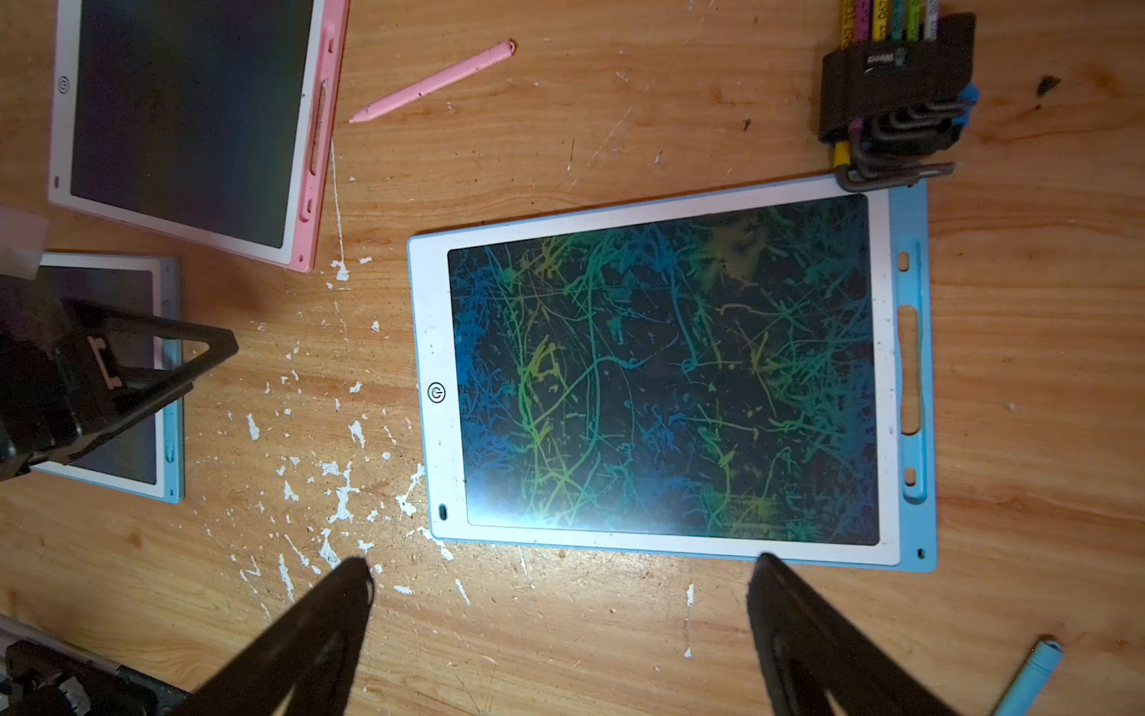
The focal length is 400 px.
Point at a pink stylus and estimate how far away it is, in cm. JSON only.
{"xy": [434, 80], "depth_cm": 25.6}
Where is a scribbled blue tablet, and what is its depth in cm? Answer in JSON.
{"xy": [664, 372], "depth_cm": 22.8}
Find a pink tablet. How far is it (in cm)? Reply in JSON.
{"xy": [185, 117], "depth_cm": 31.2}
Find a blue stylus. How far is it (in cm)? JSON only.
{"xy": [1029, 681], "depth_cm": 19.2}
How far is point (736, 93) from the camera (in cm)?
21.2
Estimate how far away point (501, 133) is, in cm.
24.7
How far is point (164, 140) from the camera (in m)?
0.32
